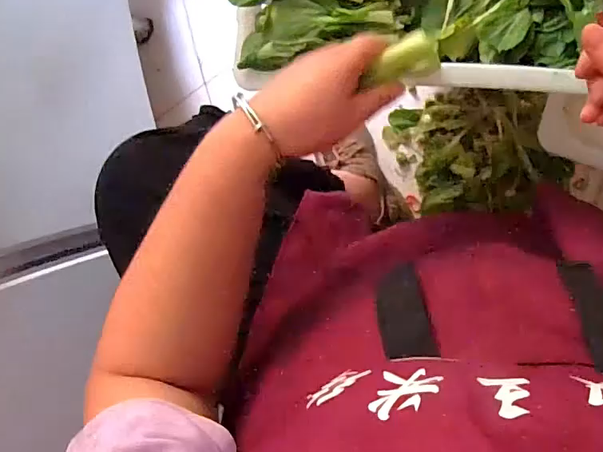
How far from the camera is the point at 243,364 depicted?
0.31m

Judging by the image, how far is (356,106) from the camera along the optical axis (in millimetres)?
332

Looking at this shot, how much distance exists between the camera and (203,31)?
0.94m

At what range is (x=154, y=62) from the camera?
1053 mm

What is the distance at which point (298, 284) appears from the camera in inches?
16.52

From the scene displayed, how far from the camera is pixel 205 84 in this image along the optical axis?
962 mm
